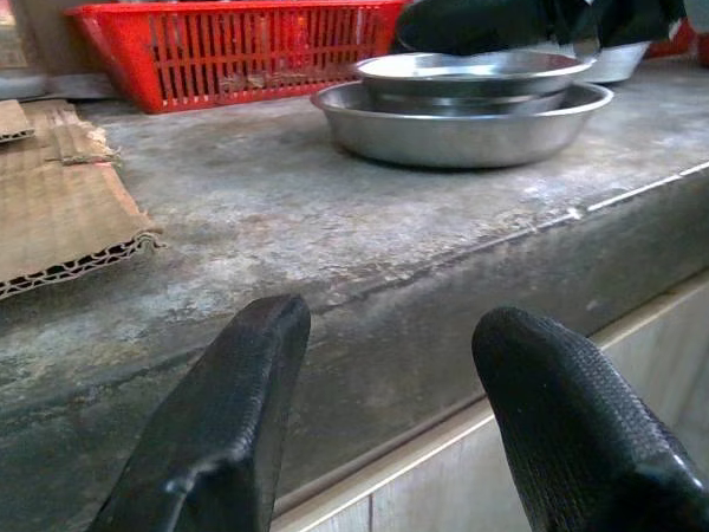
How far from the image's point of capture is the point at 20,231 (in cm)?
17.5

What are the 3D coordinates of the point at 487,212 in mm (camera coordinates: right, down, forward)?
(55, -22, 199)

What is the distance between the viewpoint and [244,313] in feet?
0.305

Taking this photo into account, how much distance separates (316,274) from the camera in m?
0.156

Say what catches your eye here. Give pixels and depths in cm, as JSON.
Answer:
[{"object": "wider steel dish", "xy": [450, 135], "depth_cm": 22.5}]

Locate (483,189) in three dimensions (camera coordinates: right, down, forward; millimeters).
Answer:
(60, -35, 224)

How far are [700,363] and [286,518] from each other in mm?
345

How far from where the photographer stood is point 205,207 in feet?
0.700

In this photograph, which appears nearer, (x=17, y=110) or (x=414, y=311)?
(x=414, y=311)

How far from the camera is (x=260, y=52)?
43.7 centimetres

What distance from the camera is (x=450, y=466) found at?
227 mm

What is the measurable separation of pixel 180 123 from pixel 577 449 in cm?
37.8

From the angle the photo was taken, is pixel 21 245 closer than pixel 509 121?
Yes

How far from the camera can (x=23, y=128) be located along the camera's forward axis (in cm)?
30.5

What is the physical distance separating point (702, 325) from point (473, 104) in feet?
0.771

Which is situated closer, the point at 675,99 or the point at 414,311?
the point at 414,311

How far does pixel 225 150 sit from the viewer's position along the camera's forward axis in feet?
0.987

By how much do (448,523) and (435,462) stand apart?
0.190ft
